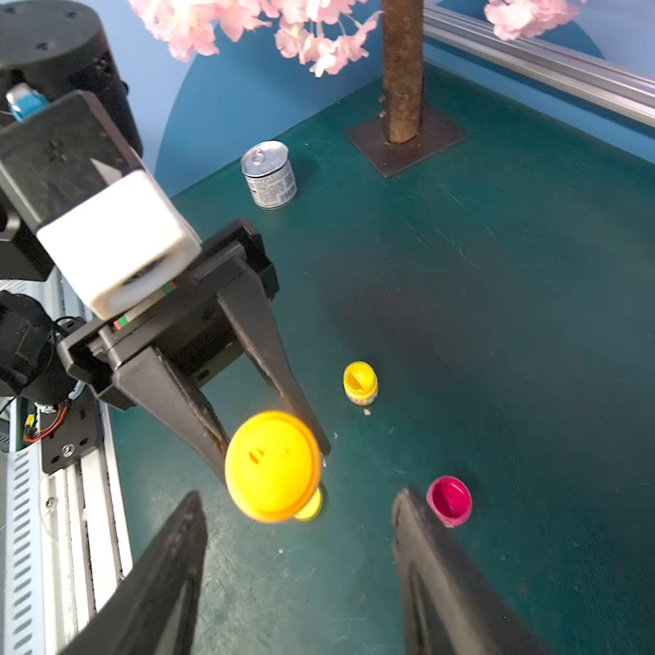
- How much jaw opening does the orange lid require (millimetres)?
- 34 mm.
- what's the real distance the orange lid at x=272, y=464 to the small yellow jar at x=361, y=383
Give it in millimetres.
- 253 mm.
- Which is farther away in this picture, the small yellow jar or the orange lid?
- The small yellow jar.
